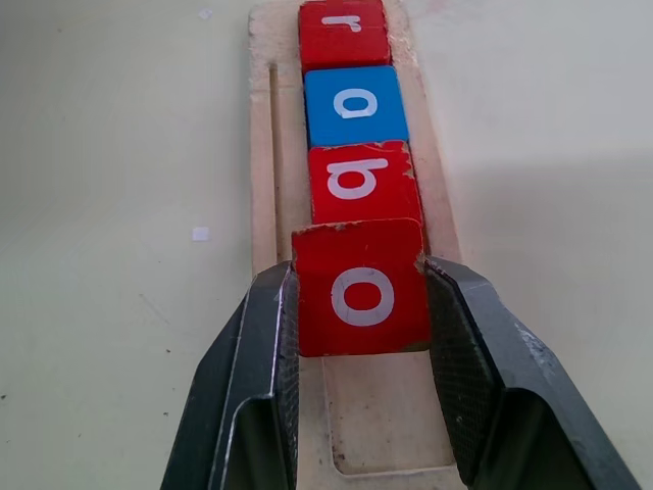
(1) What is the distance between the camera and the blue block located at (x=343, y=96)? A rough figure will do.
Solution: Estimated at 13cm.
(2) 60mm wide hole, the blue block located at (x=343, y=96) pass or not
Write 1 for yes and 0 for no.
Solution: 1
